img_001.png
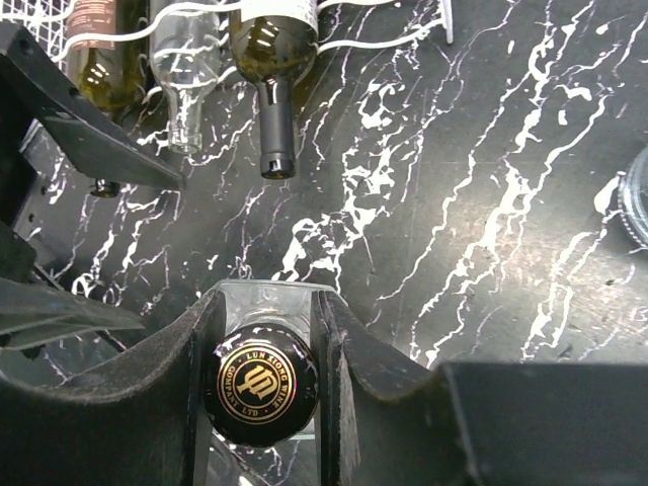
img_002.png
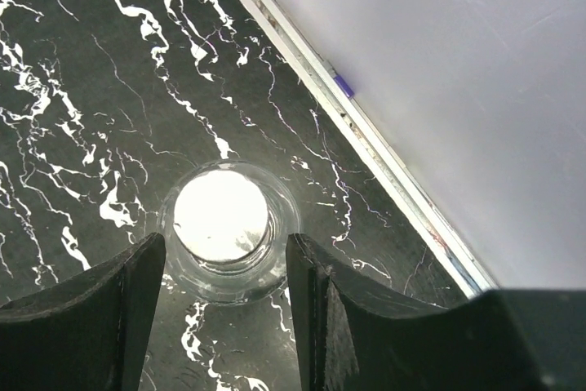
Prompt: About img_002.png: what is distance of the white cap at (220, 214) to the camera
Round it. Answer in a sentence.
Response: The picture puts the white cap at (220, 214) at a depth of 12 cm.

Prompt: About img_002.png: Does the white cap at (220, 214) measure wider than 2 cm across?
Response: Yes.

